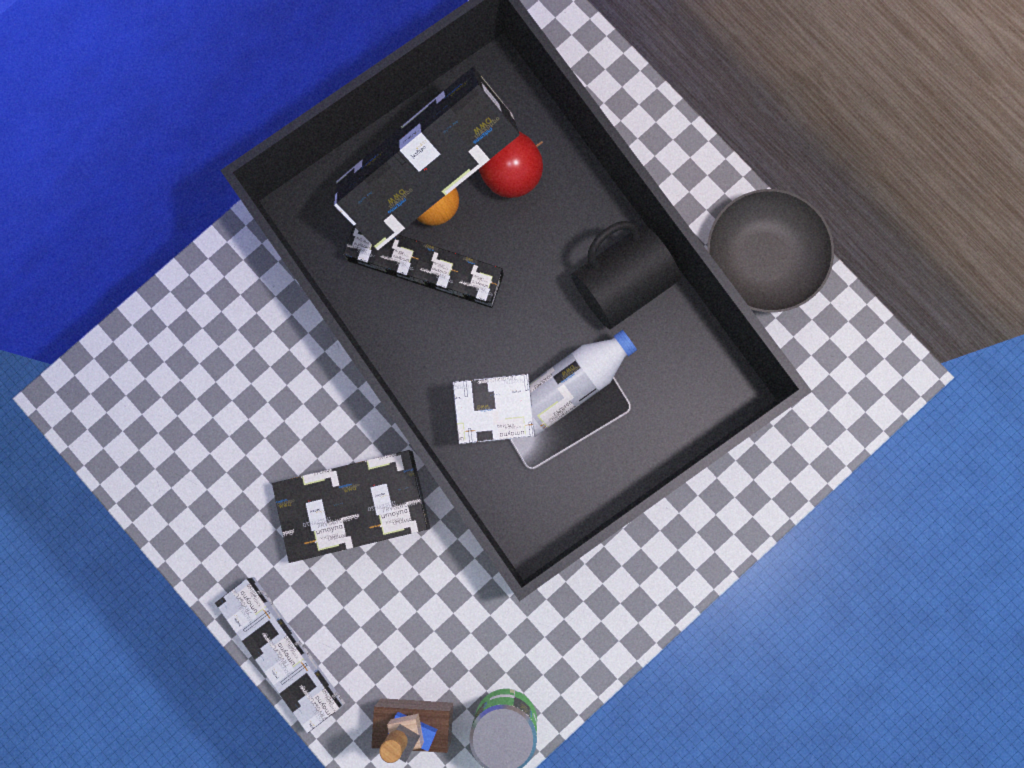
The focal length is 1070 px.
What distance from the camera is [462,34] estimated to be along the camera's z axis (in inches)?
50.90

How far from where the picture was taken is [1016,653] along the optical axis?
1.91 m

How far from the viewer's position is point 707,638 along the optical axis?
1.93m

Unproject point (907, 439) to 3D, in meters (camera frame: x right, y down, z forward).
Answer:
(0.728, 0.102, 1.961)

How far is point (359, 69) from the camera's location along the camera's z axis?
62.77 inches

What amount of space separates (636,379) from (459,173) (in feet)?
1.09

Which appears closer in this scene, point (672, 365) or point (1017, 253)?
point (1017, 253)

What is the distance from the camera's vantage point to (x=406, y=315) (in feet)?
4.36

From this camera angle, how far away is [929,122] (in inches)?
43.06

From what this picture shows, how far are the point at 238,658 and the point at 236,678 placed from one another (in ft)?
2.33

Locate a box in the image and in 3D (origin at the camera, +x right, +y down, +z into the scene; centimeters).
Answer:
(425, 159), at (-9.6, -24.9, 118.3)

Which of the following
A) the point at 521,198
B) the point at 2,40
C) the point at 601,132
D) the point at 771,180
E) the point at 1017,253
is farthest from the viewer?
the point at 771,180

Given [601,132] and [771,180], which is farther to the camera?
[771,180]

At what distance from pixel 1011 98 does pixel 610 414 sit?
1.828 ft

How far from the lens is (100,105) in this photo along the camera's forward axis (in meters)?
1.20

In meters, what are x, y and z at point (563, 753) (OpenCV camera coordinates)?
(0.093, 0.664, 1.915)

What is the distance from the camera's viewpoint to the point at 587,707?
127.1cm

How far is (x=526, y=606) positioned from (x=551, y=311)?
0.36m
